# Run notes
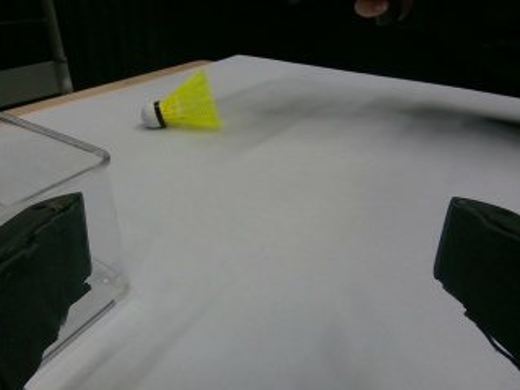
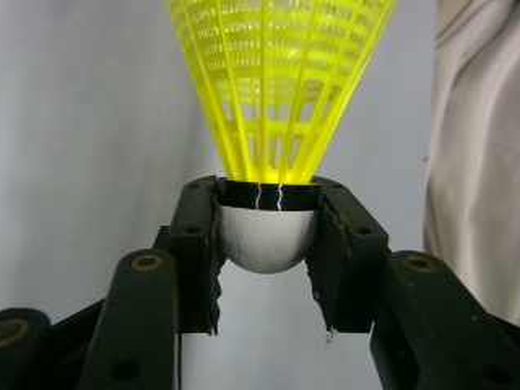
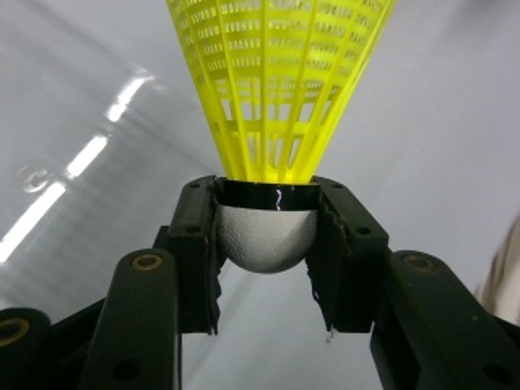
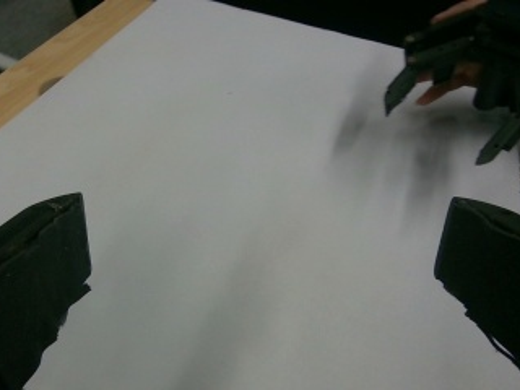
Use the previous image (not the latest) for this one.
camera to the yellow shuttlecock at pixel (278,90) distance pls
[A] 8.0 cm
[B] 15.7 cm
A
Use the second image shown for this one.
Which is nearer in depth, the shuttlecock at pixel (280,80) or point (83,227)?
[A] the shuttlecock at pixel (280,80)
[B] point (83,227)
A
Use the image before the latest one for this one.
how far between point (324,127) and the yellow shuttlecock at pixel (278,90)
1.5 cm
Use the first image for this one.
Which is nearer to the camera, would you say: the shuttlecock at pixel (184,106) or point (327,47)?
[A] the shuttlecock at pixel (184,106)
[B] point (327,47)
A
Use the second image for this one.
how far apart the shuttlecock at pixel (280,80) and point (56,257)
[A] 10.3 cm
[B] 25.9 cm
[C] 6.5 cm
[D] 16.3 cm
D
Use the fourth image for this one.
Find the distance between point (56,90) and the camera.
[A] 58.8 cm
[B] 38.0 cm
B
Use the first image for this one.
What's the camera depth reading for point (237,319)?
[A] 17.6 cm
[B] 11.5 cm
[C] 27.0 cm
A
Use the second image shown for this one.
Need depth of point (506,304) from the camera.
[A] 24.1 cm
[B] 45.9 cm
A
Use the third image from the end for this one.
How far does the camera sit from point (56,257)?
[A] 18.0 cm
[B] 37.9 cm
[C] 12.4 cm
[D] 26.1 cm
A
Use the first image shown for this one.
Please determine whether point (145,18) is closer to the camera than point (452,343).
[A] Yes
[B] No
B
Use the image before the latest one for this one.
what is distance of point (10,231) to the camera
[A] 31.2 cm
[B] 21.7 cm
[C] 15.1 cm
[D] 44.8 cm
B
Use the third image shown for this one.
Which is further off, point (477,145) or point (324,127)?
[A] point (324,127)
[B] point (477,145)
B
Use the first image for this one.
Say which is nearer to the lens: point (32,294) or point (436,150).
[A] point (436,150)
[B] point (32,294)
B
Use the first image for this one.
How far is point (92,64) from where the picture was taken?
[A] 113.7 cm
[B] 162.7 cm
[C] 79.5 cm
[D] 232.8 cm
A
